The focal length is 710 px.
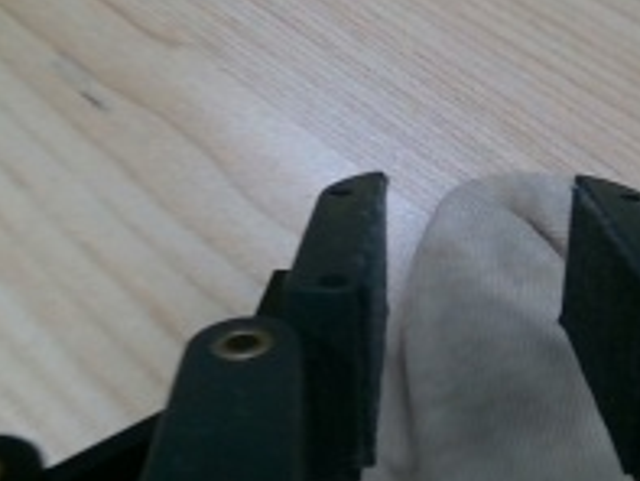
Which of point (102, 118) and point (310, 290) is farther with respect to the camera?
point (102, 118)

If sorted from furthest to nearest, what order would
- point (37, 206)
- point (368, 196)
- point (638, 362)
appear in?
point (37, 206) → point (368, 196) → point (638, 362)

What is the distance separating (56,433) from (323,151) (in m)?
0.070

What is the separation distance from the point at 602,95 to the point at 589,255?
7.4cm

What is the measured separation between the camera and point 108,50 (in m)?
0.157

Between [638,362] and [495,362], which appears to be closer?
[638,362]

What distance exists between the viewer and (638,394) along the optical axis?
72 millimetres

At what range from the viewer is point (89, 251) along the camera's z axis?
139 mm

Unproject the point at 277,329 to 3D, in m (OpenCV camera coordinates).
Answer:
(-0.004, 0.009, 0.072)

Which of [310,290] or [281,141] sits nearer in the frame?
[310,290]

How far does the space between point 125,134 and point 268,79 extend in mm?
31

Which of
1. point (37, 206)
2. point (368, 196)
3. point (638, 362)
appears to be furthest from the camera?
point (37, 206)

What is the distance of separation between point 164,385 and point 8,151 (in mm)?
59

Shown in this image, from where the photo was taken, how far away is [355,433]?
0.251 feet

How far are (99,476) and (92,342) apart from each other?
68mm

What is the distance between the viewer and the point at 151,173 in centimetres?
14.5

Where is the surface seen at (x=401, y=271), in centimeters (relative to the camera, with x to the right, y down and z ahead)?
(1.4, 0.5, 12.0)

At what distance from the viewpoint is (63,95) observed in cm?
15.3

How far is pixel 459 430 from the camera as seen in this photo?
0.101 meters

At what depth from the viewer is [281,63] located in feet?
0.506

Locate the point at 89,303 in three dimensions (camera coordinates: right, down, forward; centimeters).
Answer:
(-4.1, 1.1, 13.5)

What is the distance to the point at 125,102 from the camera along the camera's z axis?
5.97 inches
